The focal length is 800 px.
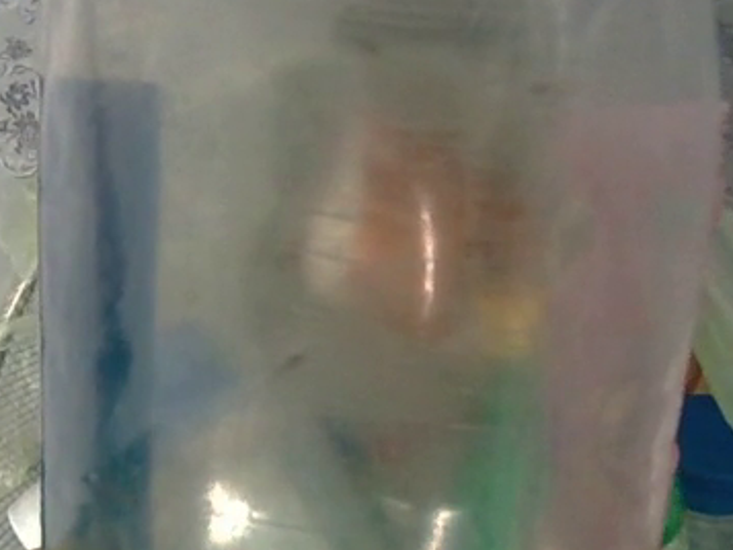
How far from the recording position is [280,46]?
2.77 inches

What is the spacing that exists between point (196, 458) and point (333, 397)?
0.01 metres

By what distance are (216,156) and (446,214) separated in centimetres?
2.0

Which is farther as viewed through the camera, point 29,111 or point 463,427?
point 29,111

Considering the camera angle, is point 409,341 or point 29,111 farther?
point 29,111

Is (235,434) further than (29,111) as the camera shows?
No

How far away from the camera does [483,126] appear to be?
71mm

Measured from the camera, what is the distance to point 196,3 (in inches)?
2.79

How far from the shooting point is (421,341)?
0.07m

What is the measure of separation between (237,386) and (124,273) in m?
0.01

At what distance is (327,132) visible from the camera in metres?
0.07

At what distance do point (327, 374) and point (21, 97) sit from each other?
0.37 meters

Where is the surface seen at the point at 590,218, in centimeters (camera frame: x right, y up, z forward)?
(1.9, 0.5, 7.1)

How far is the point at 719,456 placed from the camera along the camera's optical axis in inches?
8.81

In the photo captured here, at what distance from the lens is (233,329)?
0.07 meters

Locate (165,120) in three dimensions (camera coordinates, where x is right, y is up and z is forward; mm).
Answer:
(-17, 13, 68)

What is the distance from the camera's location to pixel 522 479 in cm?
6.6
